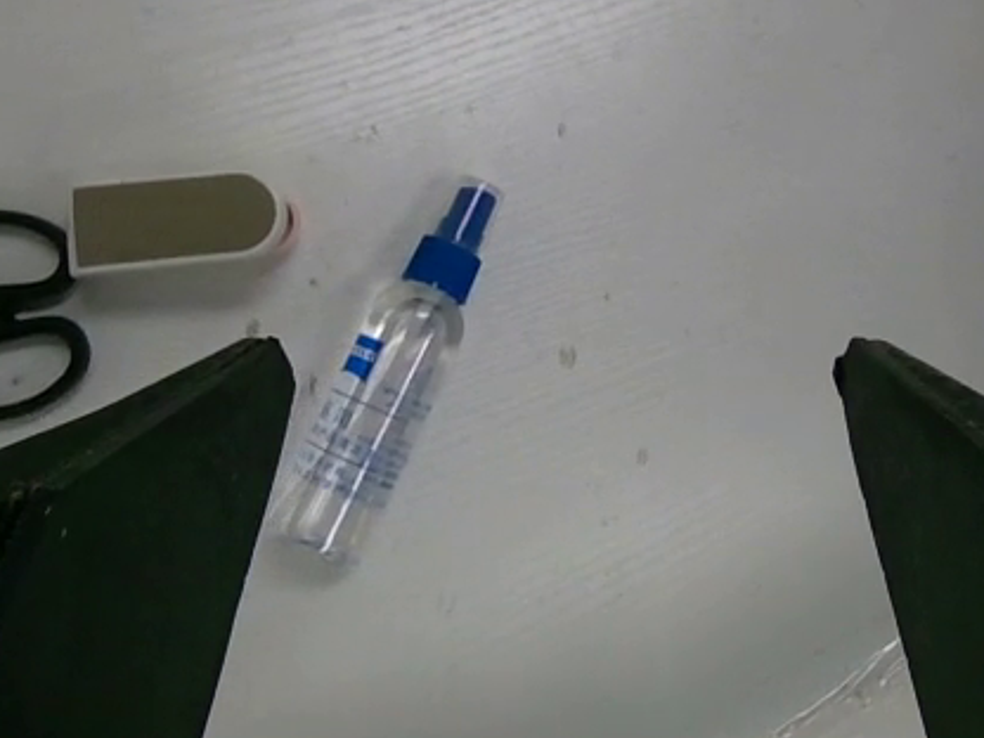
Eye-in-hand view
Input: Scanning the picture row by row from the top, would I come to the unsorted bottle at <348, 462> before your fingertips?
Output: No.
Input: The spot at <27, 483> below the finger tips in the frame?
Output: Yes.
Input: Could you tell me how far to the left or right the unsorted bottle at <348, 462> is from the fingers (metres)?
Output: Left by 0.071 metres.
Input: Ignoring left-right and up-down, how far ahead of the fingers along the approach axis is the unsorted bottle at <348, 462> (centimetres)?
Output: Approx. 4.9 centimetres.
